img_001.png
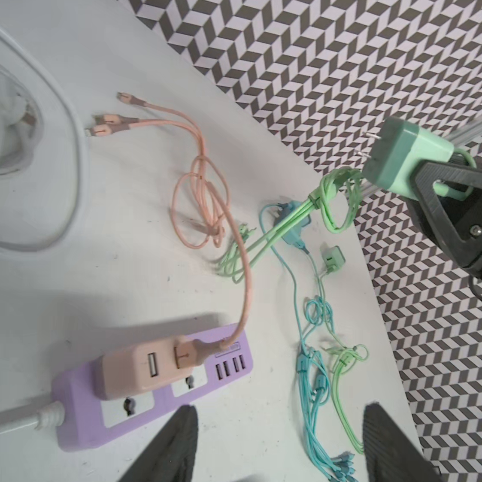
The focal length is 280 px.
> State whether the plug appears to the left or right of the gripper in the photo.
left
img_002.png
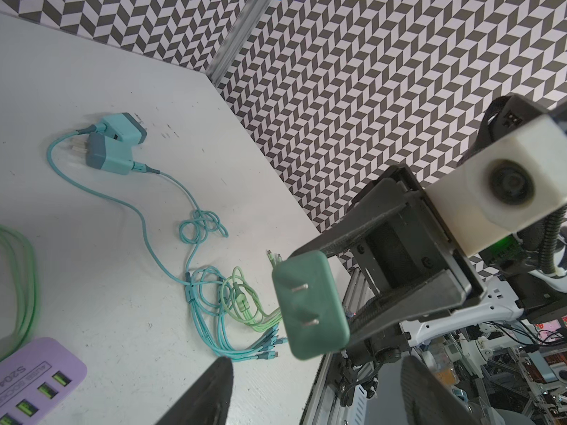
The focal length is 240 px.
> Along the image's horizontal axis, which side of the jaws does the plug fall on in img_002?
left
